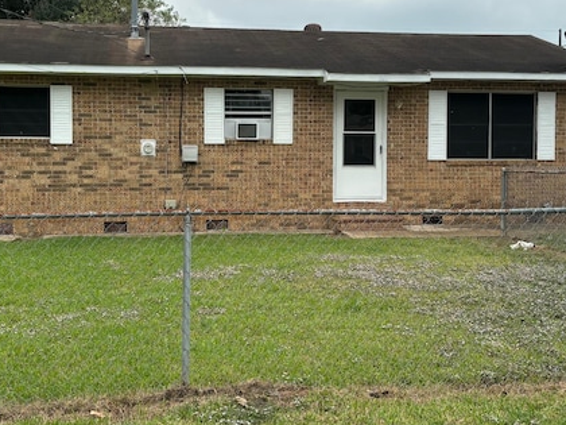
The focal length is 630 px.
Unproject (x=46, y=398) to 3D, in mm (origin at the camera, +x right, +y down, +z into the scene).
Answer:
(-1446, 1133, 3965)

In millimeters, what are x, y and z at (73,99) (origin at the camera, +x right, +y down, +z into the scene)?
(-3640, -1969, 10898)

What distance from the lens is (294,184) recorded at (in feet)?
38.1

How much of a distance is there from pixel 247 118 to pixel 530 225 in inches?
217

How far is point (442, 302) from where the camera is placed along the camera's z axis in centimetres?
627

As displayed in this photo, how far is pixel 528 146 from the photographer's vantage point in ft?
40.2

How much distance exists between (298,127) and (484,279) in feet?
17.1

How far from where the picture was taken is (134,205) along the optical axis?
36.7 feet

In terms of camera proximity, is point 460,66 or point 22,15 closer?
point 460,66

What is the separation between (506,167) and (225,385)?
9190 millimetres

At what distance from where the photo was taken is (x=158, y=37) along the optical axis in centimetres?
1349

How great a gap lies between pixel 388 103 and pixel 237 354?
26.4ft

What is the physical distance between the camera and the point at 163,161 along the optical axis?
11.3m

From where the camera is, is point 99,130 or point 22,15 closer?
point 99,130

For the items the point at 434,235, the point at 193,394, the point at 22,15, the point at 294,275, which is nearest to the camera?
the point at 193,394

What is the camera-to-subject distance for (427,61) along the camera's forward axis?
12.2 metres

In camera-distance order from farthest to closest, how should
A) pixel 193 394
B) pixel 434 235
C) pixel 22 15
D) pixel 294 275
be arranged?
pixel 22 15, pixel 434 235, pixel 294 275, pixel 193 394

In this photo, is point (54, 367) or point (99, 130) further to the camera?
point (99, 130)

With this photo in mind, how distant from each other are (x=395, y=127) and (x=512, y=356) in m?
7.57

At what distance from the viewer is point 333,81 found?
11.0 meters

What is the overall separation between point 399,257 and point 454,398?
4852mm

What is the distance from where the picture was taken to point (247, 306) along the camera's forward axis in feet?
19.8

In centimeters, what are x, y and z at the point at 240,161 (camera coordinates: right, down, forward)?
(-77, -93, 1144)
